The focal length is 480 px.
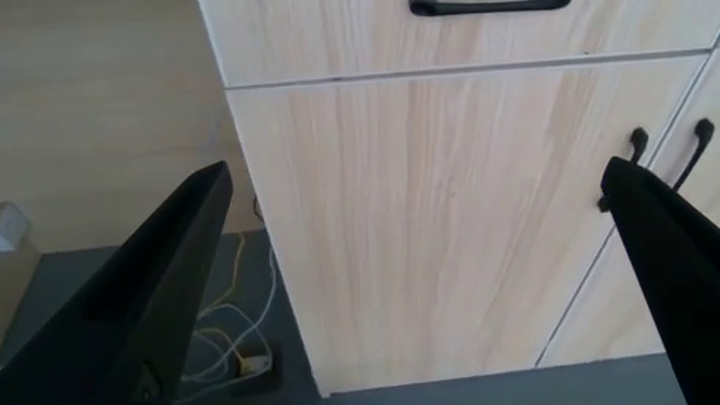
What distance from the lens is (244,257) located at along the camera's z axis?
48.03 inches

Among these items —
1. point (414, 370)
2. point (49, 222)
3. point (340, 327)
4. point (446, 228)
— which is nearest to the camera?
point (446, 228)

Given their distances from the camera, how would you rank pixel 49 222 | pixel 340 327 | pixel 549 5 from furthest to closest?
pixel 49 222, pixel 340 327, pixel 549 5

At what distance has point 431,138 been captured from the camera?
0.499m

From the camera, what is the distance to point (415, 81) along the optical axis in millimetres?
439

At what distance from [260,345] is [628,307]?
0.780m

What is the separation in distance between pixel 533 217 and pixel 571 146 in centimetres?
13.2

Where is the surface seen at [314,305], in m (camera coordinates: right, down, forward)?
(-0.070, 0.163, 0.762)

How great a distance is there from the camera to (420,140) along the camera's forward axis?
49.9 centimetres

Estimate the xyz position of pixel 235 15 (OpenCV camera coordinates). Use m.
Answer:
(-0.096, -0.145, 0.374)

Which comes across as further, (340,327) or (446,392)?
(446,392)

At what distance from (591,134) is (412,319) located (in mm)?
451

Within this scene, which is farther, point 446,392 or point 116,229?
point 116,229

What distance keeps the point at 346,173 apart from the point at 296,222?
103 millimetres

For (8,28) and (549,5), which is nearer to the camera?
(549,5)

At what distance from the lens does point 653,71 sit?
467 mm

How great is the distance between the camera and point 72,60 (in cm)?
91.8

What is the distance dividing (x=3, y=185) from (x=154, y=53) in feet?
1.801

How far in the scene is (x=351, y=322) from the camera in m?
0.817

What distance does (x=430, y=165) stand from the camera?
53.1 centimetres

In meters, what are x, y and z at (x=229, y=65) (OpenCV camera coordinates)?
(-0.109, -0.116, 0.408)

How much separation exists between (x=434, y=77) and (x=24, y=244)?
1.243 m

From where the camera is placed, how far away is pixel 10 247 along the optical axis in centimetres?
118.2
